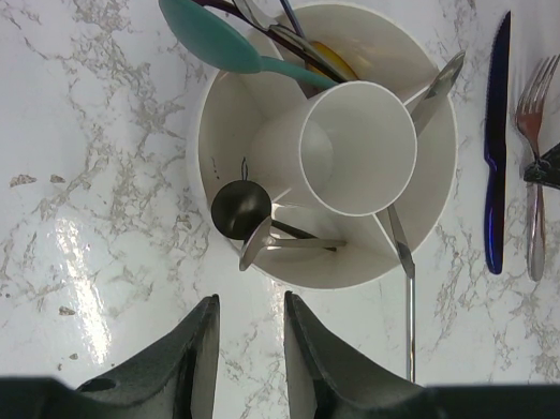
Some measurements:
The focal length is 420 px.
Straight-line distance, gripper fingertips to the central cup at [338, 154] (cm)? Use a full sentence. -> Measured from the fingertips, the central cup at [338, 154] is 16.5 centimetres away.
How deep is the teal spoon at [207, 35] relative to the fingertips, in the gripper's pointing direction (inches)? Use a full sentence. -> Moving straight along its axis, the tool tip reaches the level of the teal spoon at [207, 35] after 2.7 inches.
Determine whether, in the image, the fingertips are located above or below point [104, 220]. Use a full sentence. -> The fingertips appear below point [104, 220] in the image.
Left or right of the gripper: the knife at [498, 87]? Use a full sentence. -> The side of the gripper that the knife at [498, 87] is on is the right.
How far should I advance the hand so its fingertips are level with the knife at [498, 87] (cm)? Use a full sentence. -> Ignoring sideways offset, the knife at [498, 87] is ahead of the fingertips along the tool axis by 24.3 centimetres.
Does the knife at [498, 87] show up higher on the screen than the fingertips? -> Yes.
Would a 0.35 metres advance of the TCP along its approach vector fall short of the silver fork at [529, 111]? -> No
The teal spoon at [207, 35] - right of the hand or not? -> No
